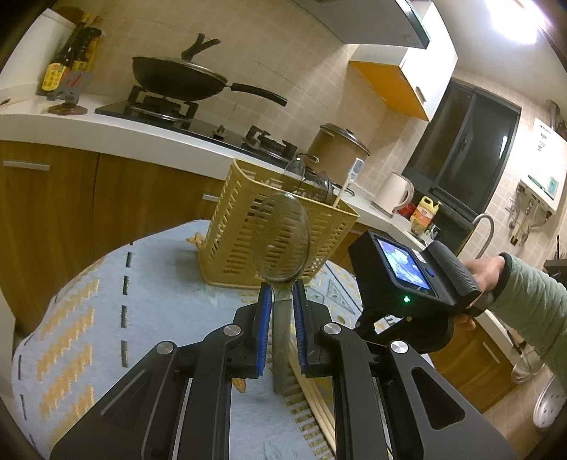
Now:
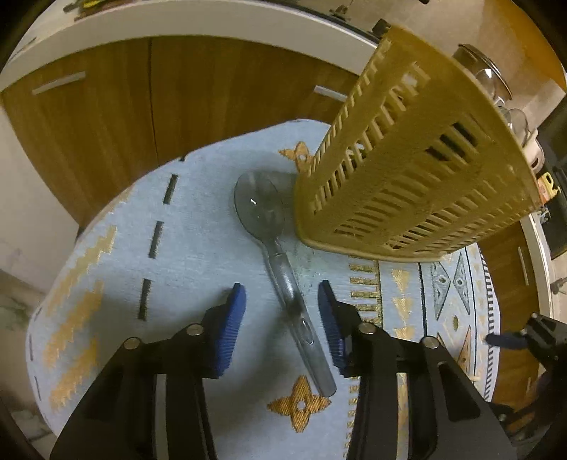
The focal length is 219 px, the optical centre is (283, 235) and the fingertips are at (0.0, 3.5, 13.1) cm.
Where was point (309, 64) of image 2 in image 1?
[200, 179]
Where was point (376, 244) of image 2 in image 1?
[250, 277]
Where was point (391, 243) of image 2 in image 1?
[258, 273]
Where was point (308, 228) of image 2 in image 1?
[208, 275]
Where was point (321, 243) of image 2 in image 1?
[218, 282]
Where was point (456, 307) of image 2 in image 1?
[336, 310]
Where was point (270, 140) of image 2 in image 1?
[180, 233]
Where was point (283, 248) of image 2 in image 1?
[198, 288]
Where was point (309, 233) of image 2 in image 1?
[209, 278]
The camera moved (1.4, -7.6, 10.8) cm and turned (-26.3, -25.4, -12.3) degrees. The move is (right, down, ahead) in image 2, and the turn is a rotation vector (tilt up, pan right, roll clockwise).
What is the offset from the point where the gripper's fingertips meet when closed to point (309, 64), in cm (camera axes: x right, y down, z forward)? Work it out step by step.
Match in image 1: (200, 179)
Lens distortion: too large to triangulate
Estimated depth ≈ 20.1 cm
Right of the camera ≈ 3.2 cm
Down from the camera ≈ -20.3 cm
Offset = (right, down, depth) - fingertips = (3.2, -20.3, 20.1) - (0.0, 3.5, 13.1) = (3.2, -23.8, 7.0) cm
Would closing now pinch that exact spot? no
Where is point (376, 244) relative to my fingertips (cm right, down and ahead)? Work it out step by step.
Match in image 1: (250, 277)
Lens distortion: small
Without the rotation = (250, 277) rotated by (26.3, 25.4, 12.3) degrees = (354, 176)
Shift in y = 176 - 244 = -68 px
Pixels from centre = 176 - 235 = -59 px
Depth = (focal length * move down - pixels from centre * move ahead) / shift = (219 * (-7.6) - (-59) * 10.8) / (-68) = (-1664.4 - (-637.2)) / (-68) = -1027.2 / (-68) = 15.1 cm
Right of the camera ≈ 6.8 cm
Down from the camera ≈ 0.7 cm
Offset = (right, down, depth) - fingertips = (6.8, 0.7, 15.1) - (0.0, 3.5, 13.1) = (6.8, -2.8, 2.0) cm
Would closing now pinch that exact spot? no
